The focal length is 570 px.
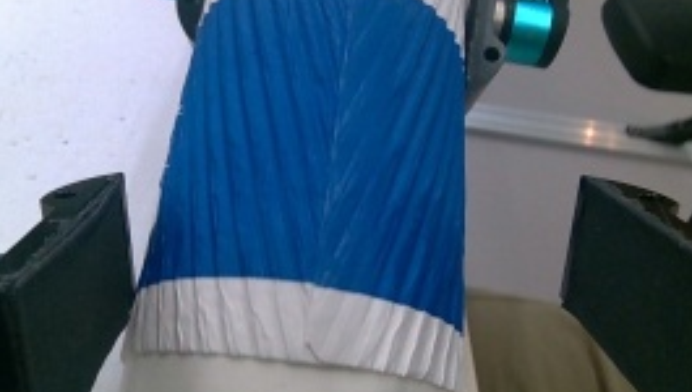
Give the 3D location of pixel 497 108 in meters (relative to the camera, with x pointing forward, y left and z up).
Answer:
(1.406, -0.362, 0.211)

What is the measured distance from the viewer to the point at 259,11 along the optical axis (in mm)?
106

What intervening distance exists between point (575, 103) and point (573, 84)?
0.071m

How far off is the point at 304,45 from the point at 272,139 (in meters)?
0.019

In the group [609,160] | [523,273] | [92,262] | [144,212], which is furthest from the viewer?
[609,160]

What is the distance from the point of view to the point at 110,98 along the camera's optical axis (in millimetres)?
321

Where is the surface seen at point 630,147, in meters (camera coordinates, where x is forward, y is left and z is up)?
(1.363, -0.653, 0.111)

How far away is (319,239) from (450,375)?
0.100 feet

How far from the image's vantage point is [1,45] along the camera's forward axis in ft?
1.114

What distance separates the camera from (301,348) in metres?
0.081

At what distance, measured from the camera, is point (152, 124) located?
31.2 cm

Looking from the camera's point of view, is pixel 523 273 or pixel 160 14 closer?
pixel 160 14

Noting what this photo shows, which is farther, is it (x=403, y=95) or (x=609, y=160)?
(x=609, y=160)

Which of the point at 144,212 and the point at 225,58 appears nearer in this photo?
the point at 225,58

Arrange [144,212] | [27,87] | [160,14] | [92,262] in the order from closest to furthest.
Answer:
[92,262], [144,212], [27,87], [160,14]

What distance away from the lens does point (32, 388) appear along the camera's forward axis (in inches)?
2.60

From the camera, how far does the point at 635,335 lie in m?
0.086

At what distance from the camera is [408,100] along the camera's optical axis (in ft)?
0.338

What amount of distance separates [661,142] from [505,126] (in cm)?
36.9

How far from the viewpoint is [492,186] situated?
48.60 inches

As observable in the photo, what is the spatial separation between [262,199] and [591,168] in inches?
52.68

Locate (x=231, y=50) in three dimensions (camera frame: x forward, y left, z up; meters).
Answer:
(0.105, 0.022, 0.027)

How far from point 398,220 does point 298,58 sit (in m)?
0.034
